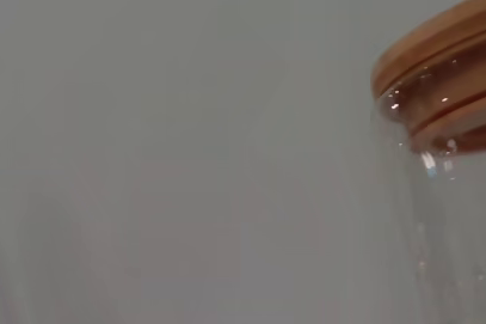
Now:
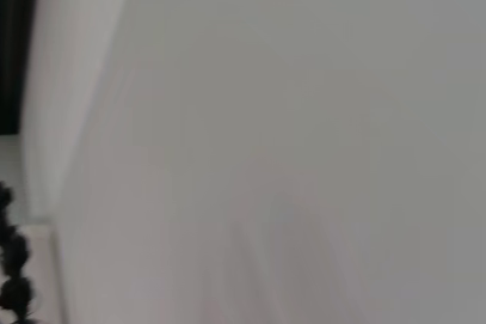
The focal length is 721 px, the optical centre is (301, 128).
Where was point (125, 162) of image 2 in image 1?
out of view
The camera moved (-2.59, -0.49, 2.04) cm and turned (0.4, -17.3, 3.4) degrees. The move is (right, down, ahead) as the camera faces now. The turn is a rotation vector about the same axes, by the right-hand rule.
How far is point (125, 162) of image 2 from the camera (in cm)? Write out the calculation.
In image 1: out of view, so can't triangulate
Depth by eye ≈ 191.7 cm
